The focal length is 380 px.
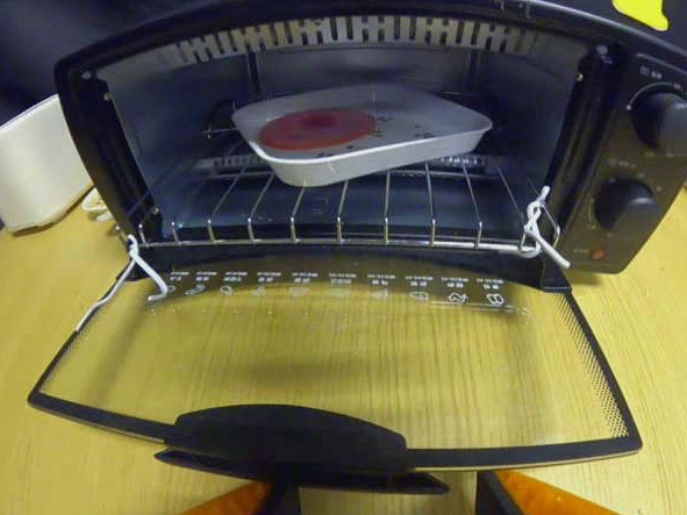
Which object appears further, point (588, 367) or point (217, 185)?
point (217, 185)

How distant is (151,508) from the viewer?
5.15 inches

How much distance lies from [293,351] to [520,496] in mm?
144

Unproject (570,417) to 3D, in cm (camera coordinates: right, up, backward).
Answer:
(11.8, -9.2, -15.6)

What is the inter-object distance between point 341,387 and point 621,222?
7.19 inches

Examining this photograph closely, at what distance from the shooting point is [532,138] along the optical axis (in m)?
0.201

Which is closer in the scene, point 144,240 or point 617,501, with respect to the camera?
point 617,501

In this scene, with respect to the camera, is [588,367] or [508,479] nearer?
[508,479]

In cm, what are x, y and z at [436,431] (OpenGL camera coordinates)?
(4.4, -9.5, -16.0)

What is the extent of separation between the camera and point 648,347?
184 millimetres

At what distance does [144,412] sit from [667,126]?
0.316 m

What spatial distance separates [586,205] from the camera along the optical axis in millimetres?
180

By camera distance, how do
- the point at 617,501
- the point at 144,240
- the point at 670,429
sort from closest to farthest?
1. the point at 617,501
2. the point at 670,429
3. the point at 144,240

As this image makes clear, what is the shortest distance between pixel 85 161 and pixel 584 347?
0.320 metres

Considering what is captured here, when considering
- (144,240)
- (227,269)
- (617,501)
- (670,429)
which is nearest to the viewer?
(617,501)

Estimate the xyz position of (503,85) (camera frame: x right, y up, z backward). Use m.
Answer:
(0.118, 0.162, -0.254)

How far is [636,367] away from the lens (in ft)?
0.570

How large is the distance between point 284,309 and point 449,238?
4.30 inches

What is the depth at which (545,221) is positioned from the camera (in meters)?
0.195

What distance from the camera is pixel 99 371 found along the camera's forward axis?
0.653 ft

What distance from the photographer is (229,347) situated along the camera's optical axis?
8.24 inches

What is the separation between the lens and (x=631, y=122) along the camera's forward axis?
0.135m
